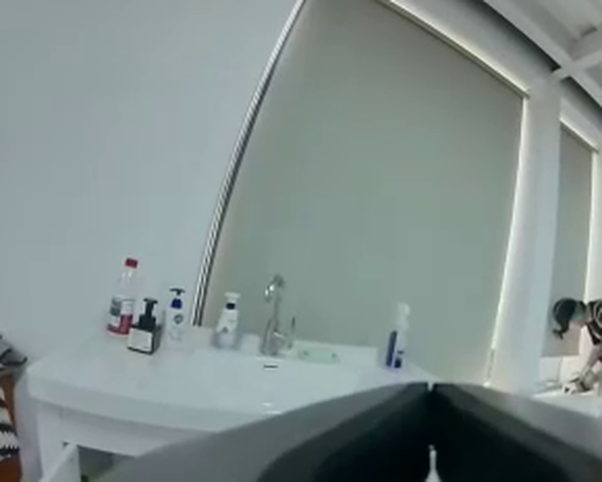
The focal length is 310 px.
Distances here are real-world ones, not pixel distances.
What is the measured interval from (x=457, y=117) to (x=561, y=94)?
915 mm

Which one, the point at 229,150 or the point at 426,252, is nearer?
the point at 229,150

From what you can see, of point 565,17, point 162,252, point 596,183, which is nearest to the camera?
point 162,252

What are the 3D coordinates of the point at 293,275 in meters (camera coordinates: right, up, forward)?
(-0.030, -0.132, 1.247)

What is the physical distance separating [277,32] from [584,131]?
7.460 feet

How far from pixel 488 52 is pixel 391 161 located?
3.133 ft

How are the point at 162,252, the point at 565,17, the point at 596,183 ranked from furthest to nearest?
the point at 596,183
the point at 565,17
the point at 162,252

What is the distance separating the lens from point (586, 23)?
1120mm

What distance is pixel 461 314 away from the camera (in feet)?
4.65

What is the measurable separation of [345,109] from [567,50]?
1508mm

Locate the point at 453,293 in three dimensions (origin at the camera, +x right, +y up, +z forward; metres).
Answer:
(0.733, -0.274, 1.404)

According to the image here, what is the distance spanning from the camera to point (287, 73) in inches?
49.57

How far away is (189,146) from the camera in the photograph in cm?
104.9

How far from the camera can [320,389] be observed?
0.75 meters

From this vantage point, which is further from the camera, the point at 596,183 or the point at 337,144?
the point at 596,183

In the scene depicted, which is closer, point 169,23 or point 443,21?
point 169,23

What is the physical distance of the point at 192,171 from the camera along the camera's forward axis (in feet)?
3.45

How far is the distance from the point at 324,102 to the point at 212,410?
117.5cm

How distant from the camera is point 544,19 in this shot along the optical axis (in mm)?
1205

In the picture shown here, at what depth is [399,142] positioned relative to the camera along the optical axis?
1353 mm

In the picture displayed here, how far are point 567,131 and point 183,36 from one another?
2447 mm

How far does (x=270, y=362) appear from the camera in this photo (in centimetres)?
92.3

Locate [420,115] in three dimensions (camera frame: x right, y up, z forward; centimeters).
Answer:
(55.1, 62.4, 138.1)
